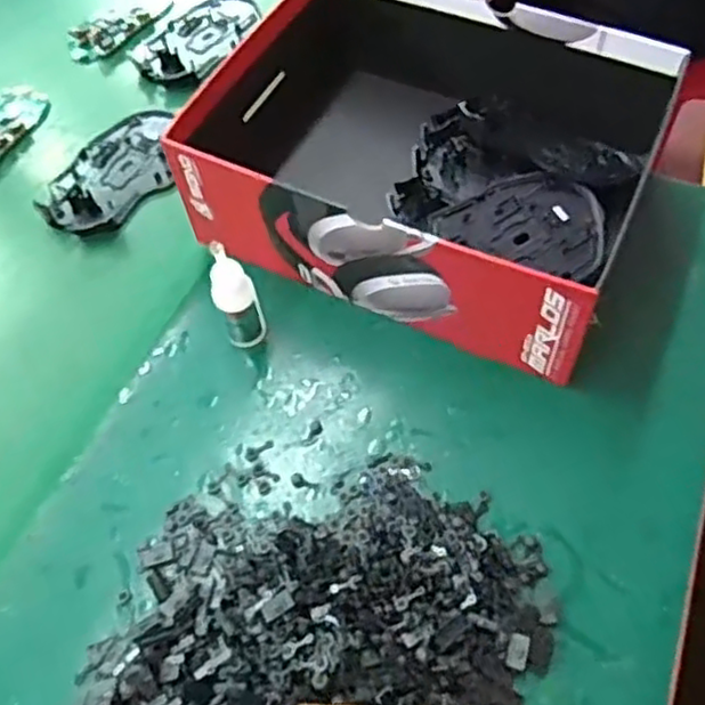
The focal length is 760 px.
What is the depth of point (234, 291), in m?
0.395
